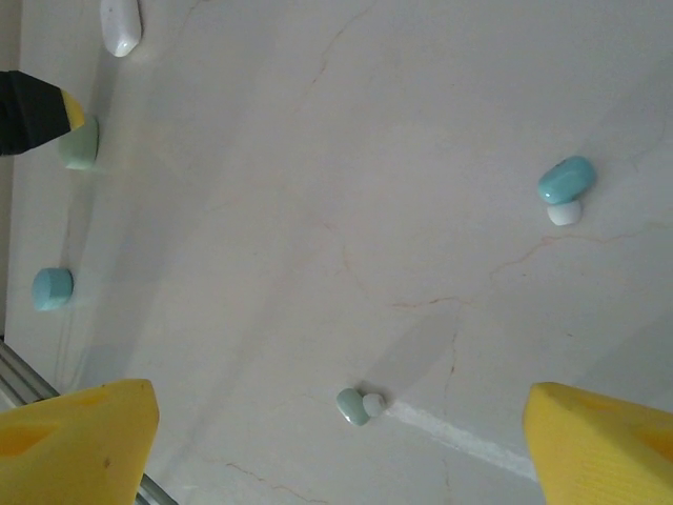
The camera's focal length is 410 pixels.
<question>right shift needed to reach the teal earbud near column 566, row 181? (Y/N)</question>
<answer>Y</answer>
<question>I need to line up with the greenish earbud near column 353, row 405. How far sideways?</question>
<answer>Probably 0.8 cm right.</answer>
